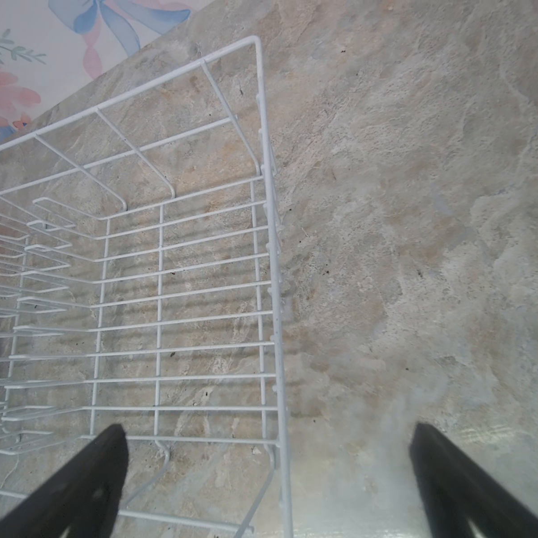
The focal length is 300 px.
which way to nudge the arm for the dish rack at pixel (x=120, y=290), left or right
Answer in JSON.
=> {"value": "left"}
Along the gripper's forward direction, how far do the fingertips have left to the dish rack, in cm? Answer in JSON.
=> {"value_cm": 25.8}
